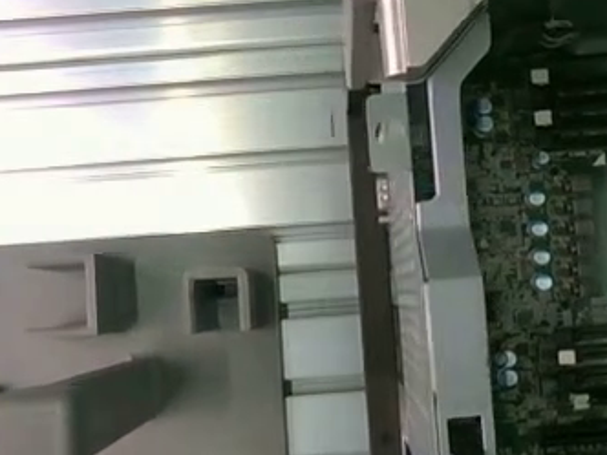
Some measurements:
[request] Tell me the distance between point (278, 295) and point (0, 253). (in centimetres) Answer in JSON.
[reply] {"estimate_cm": 14.3}
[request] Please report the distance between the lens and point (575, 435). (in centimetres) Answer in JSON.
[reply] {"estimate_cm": 34.1}
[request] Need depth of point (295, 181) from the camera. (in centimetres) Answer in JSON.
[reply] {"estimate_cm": 38.1}
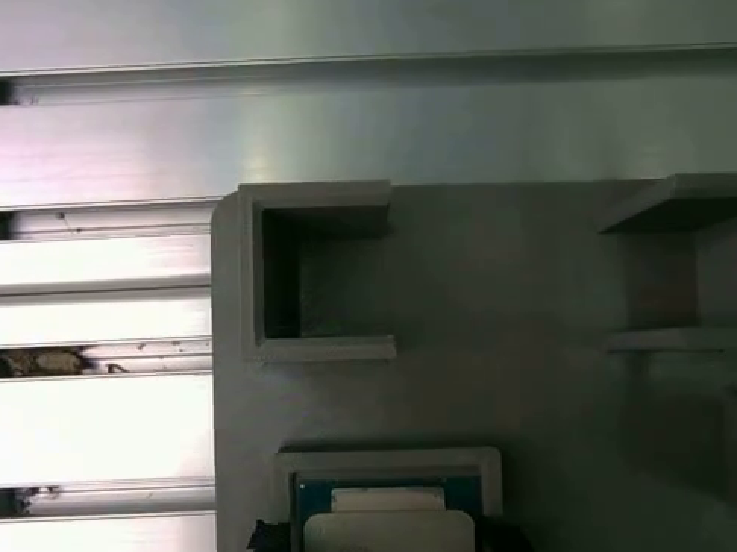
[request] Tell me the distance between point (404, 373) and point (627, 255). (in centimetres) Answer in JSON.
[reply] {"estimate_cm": 7.0}
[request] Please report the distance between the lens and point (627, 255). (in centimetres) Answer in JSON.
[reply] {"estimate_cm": 16.9}
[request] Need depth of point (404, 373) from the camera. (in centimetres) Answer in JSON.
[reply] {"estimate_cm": 16.4}
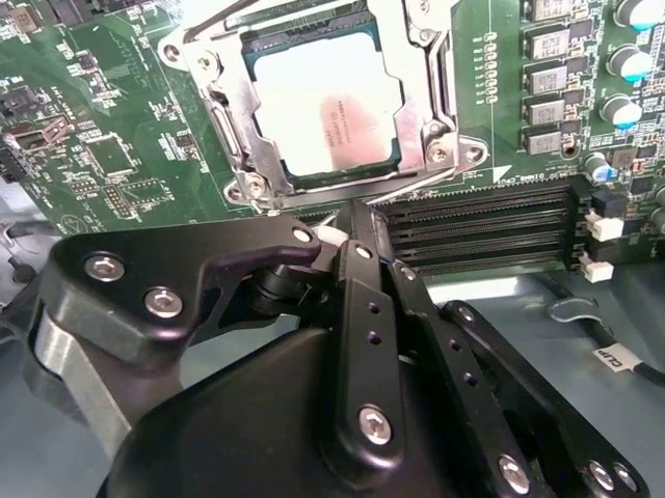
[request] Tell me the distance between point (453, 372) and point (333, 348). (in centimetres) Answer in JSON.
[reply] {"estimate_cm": 2.6}
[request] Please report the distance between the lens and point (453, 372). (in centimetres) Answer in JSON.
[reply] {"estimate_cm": 8.5}
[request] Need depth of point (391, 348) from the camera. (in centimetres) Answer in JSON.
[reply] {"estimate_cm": 8.3}
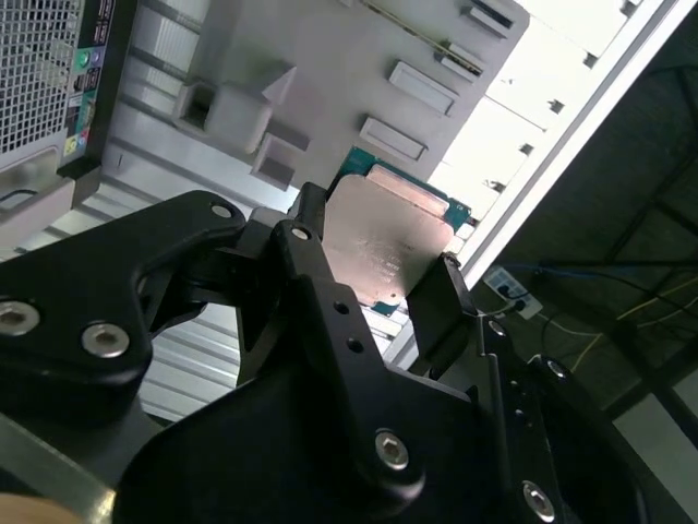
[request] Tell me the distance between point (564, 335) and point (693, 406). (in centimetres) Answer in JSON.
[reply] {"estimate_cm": 39.8}
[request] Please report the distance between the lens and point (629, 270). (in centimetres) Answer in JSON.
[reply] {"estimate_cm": 136.1}
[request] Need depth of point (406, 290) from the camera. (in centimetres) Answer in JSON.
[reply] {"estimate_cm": 15.5}
